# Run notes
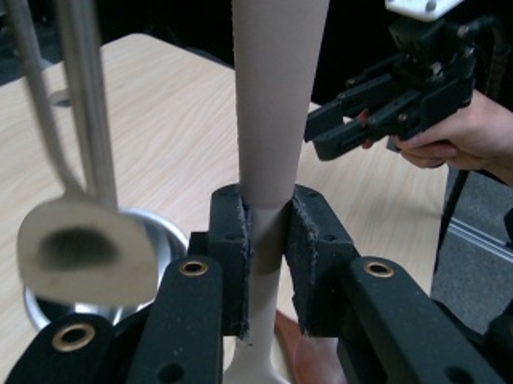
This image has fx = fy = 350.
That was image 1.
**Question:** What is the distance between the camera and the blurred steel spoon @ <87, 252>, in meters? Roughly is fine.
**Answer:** ~0.18 m

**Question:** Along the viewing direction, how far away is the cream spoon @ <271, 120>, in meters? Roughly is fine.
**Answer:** ~0.08 m

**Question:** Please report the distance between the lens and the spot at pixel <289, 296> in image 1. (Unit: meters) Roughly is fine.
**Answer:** ~0.33 m

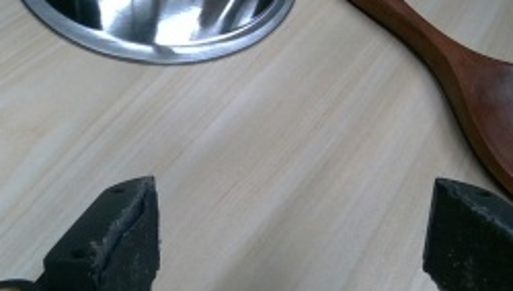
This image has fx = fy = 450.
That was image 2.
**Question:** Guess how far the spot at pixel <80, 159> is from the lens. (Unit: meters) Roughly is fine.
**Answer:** ~0.18 m

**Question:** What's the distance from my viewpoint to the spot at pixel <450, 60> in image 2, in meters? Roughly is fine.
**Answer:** ~0.22 m

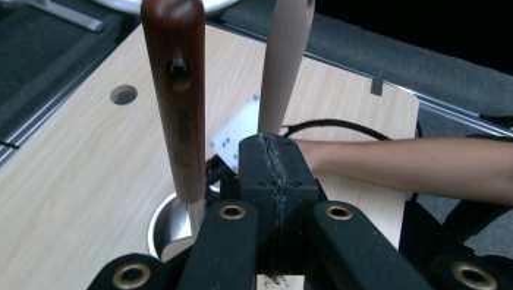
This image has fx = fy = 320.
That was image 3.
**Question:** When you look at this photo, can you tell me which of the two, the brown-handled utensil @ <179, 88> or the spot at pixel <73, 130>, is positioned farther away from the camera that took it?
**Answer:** The spot at pixel <73, 130>

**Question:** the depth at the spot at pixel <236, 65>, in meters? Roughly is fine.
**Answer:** ~0.64 m

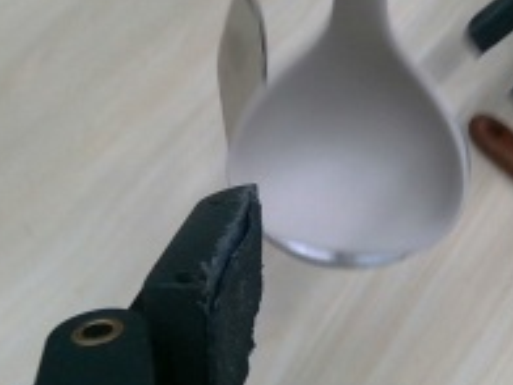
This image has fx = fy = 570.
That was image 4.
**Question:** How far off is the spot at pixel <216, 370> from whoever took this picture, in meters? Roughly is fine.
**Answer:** ~0.08 m

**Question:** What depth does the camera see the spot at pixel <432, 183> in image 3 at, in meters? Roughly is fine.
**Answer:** ~0.41 m

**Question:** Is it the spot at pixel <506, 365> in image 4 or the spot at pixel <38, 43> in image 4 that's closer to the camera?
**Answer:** The spot at pixel <506, 365> in image 4

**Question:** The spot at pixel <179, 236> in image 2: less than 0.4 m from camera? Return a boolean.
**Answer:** True

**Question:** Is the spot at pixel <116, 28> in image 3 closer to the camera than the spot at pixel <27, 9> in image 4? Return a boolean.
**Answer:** False

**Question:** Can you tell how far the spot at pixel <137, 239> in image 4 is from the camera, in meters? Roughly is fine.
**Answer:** ~0.34 m

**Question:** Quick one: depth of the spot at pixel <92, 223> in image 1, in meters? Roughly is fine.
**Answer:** ~0.18 m

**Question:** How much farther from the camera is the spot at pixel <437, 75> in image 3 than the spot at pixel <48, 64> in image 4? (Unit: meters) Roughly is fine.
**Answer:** 1.18 m

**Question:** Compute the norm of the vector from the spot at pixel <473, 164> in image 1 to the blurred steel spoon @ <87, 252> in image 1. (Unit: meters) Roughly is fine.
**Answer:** ~0.35 m

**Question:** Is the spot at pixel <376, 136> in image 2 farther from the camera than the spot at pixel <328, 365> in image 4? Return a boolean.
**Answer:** False

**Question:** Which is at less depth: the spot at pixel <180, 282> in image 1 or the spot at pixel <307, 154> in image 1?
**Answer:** The spot at pixel <180, 282> in image 1

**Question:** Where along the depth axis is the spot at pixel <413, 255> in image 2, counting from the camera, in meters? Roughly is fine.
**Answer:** ~0.18 m

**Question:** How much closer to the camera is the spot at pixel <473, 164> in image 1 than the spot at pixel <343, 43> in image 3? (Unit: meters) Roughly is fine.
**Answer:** 1.30 m

